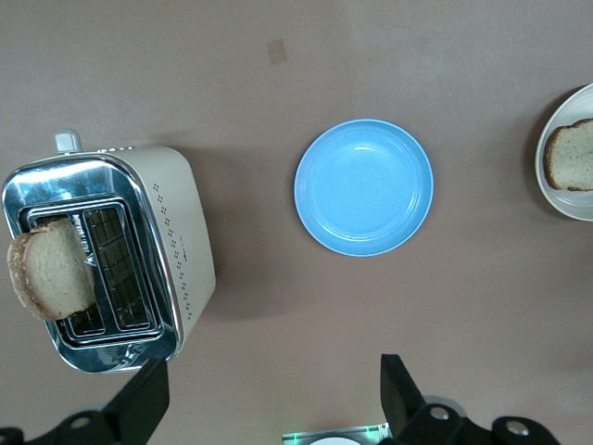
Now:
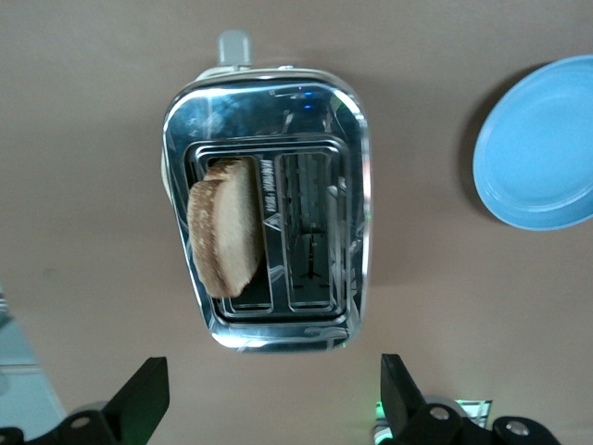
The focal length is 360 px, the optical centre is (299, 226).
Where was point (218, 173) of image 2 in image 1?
[40, 227]
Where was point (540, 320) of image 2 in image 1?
[405, 339]
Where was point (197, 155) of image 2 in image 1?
[28, 216]
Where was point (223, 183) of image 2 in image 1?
[39, 233]
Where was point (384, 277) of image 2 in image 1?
[258, 310]
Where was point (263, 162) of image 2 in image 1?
[74, 217]
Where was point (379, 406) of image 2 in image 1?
[287, 439]
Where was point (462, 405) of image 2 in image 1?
[364, 431]
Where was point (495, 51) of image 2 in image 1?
[298, 121]
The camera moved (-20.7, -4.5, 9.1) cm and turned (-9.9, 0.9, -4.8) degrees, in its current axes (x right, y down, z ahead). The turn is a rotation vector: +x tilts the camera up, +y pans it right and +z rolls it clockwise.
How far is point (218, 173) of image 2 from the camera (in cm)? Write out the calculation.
Same point in image 1: (40, 227)
Lens distortion: small
Corrected for the turn = (40, 227) rotated by (9.9, -0.9, 4.8) degrees = (29, 141)
Disparity in x = 29 - 218 = -189 px
Pixels from centre = 29 - 299 = -270 px
Depth = (focal length * move right - pixels from centre * move ahead) / disparity = (360 * (-20.7) - (-270) * 9.1) / (-189) = (-7452 - (-2457)) / (-189) = -4995 / (-189) = 26.4 cm
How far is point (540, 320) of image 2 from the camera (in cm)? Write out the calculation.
Same point in image 1: (405, 339)
Lens distortion: small
Corrected for the turn = (405, 339) rotated by (9.9, -0.9, 4.8) degrees = (388, 281)
Disparity in x = 388 - 540 = -152 px
Pixels from centre = 388 - 299 = 89 px
Depth = (focal length * move right - pixels from centre * move ahead) / disparity = (360 * (-20.7) - 89 * 9.1) / (-152) = (-7452 - 809.9) / (-152) = -8261.9 / (-152) = 54.4 cm
